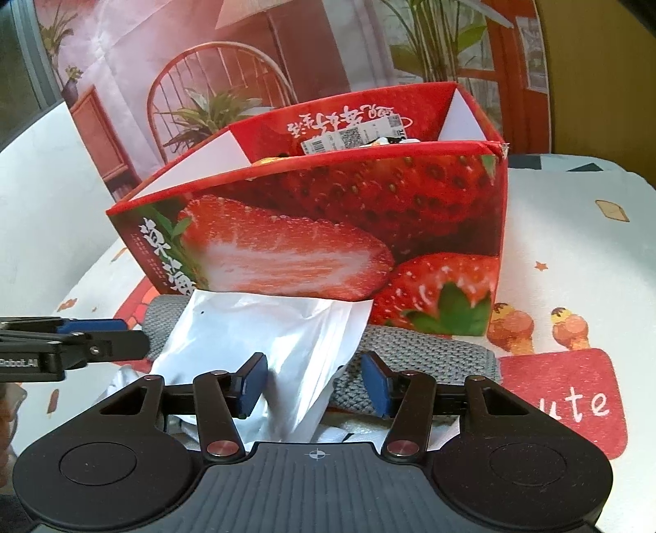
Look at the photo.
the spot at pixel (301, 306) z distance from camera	8.1 in
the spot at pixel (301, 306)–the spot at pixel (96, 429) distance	6.3 in
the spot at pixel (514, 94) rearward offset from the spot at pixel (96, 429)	13.4 in
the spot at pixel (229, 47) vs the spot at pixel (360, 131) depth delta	6.1 in
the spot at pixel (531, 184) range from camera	11.9 in
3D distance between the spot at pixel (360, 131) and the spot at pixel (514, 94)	14.4 in
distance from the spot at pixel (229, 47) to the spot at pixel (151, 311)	22.3 in
